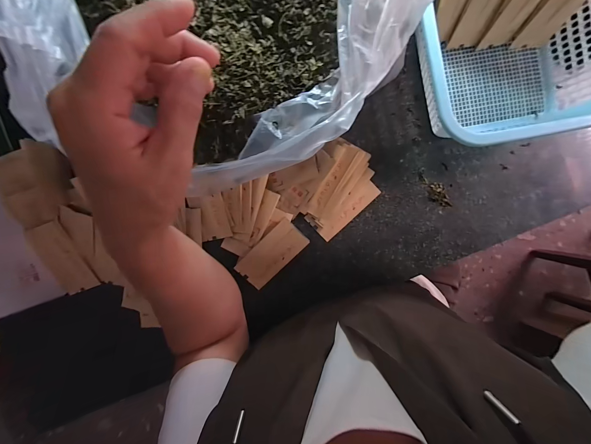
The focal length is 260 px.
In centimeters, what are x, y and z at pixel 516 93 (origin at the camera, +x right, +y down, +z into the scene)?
(34.1, -19.8, 40.0)

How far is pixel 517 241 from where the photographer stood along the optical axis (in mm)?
1173

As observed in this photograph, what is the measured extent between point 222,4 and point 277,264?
1.029ft

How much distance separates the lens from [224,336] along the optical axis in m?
0.319

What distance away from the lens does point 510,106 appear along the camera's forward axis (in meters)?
0.400

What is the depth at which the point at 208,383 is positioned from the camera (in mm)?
265

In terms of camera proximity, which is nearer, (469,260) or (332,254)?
(332,254)

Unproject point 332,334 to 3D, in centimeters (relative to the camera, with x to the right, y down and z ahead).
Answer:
(3.8, 11.6, 26.7)

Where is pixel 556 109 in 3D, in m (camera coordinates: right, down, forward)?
(0.392, -0.168, 0.390)

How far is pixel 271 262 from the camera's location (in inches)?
15.32

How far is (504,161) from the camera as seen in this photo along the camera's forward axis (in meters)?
0.399

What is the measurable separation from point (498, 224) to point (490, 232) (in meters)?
0.019

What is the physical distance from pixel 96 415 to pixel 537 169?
1.766 m

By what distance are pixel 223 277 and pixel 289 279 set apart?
0.138 meters

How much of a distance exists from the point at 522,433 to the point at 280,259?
0.288m

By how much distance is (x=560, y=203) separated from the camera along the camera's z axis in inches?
15.79

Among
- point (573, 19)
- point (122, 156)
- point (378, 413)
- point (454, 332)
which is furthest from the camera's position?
point (573, 19)

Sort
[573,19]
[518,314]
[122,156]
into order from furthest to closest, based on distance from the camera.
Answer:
[518,314]
[573,19]
[122,156]

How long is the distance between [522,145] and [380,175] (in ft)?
0.727

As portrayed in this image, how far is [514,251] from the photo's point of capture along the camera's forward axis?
3.848 ft

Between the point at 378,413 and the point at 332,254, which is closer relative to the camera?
the point at 378,413

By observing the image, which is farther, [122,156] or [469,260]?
[469,260]

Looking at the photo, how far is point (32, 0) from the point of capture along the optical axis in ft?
0.602
